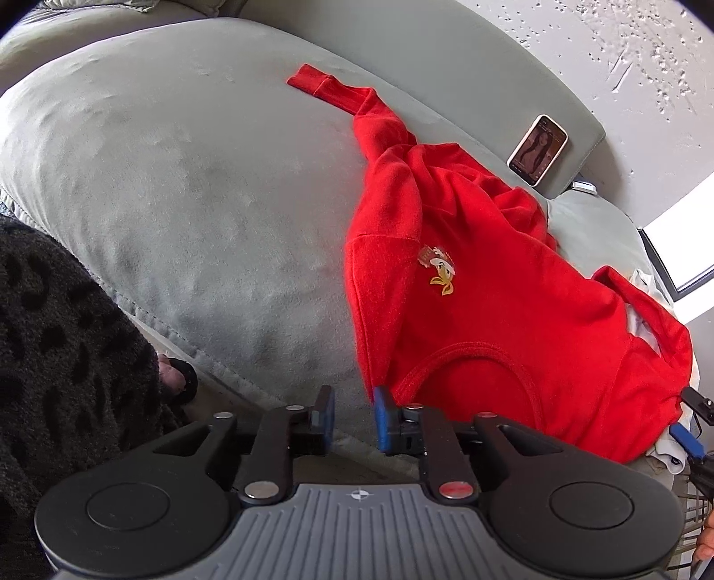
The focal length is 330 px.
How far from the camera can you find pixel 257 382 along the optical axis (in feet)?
0.653

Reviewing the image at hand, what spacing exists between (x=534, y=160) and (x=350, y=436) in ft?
2.162

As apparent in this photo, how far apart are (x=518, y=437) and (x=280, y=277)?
166 millimetres

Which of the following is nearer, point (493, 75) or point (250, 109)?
point (250, 109)

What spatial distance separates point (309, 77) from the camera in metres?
0.375

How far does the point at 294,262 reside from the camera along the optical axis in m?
0.210

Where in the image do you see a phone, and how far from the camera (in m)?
(538,150), 0.563 m

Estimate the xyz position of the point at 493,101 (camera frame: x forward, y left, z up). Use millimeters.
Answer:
(545, -273, 439)

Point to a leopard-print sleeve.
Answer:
(58, 335)

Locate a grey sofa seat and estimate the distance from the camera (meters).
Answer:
[179,179], 0.193 meters

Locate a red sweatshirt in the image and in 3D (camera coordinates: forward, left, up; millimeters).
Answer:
(482, 286), at (285, -109, 25)

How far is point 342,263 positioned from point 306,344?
2.46 inches

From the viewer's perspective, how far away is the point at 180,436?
3.08 inches

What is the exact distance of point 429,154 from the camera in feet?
1.310

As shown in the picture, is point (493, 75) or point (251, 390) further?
point (493, 75)

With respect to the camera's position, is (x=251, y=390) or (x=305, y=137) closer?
(x=251, y=390)

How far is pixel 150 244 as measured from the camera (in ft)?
0.609

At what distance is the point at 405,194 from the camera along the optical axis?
9.88 inches

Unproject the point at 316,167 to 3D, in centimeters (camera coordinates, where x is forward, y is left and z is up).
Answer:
(27.2, 4.0, 12.8)

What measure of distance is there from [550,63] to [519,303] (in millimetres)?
699

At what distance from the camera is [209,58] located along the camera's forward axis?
0.310 metres
